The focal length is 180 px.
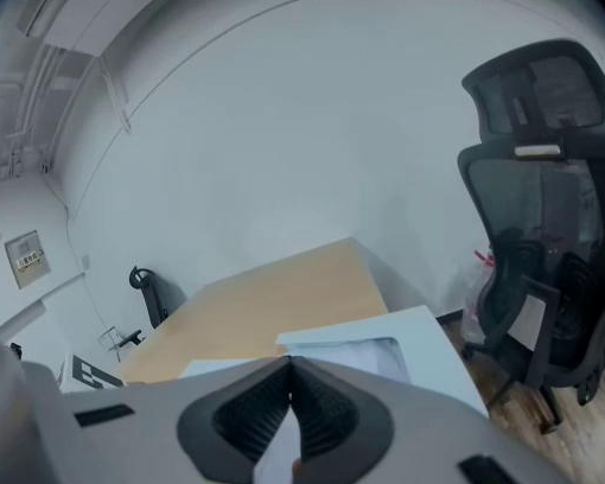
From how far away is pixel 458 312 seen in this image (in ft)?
2.965

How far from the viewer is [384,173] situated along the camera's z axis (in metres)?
0.804

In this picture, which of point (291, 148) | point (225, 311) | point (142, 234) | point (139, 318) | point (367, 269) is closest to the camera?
point (367, 269)

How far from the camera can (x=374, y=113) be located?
73.8 cm

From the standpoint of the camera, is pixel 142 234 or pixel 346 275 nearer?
pixel 346 275

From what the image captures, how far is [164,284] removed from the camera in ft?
3.899

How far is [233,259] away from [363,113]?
3.402 ft

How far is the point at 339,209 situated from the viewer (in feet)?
2.885

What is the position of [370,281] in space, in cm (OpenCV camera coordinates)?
(18.7, 10.5, 46.4)

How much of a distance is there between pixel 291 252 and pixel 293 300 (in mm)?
471

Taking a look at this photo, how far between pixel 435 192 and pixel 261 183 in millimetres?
875

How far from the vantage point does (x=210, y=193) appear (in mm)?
946

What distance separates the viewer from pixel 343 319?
35.8cm

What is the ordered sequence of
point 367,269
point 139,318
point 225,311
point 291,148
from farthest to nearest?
point 139,318 → point 291,148 → point 225,311 → point 367,269

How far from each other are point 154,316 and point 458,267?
6.739 ft

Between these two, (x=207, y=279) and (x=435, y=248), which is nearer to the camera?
(x=435, y=248)

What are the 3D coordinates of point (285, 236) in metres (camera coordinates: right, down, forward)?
(-0.091, -0.029, 0.952)

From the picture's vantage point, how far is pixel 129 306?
1.276m

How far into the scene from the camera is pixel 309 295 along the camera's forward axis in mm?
510

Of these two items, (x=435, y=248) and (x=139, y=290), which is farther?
(x=139, y=290)

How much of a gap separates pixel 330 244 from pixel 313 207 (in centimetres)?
20.7

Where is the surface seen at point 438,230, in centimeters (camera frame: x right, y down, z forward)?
(70.4, -7.5, 81.9)

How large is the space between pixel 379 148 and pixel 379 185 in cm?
17.3
